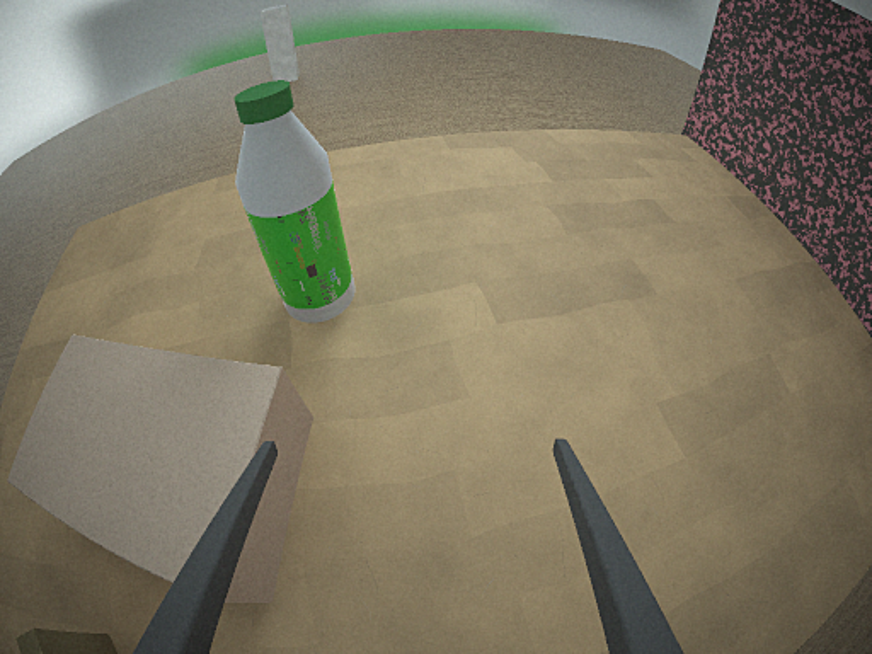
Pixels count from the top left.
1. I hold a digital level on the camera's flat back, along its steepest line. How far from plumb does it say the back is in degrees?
53
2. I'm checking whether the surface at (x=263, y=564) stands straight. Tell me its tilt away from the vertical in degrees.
0
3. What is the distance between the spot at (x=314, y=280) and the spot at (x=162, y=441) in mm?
134
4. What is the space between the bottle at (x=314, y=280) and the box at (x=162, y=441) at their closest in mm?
71
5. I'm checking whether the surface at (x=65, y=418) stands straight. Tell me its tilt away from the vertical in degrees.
90
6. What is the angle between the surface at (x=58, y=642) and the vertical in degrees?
0
